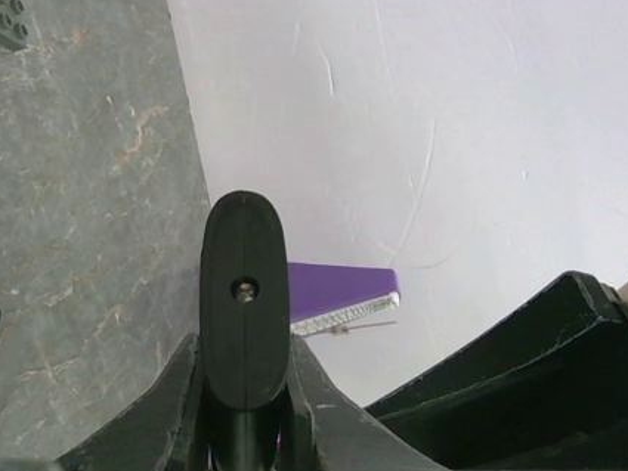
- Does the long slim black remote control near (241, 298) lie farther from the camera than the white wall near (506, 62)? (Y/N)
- N
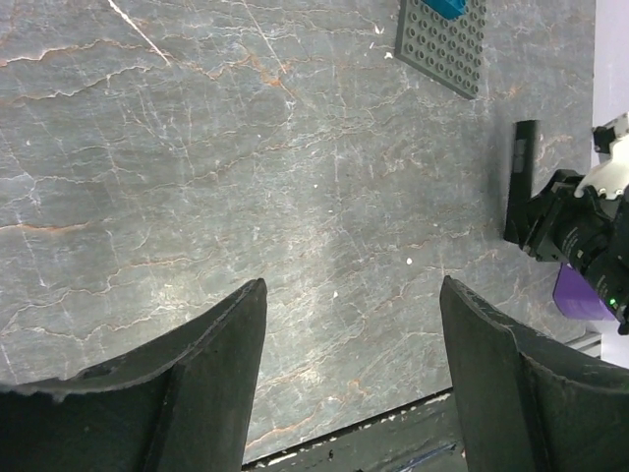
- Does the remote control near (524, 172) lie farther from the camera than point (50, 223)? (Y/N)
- Y
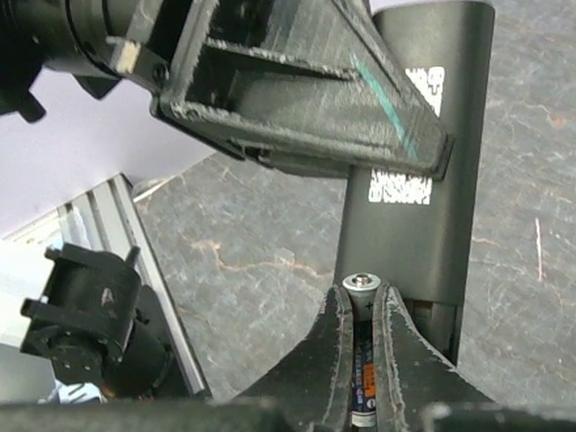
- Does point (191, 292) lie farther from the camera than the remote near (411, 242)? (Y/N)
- Y
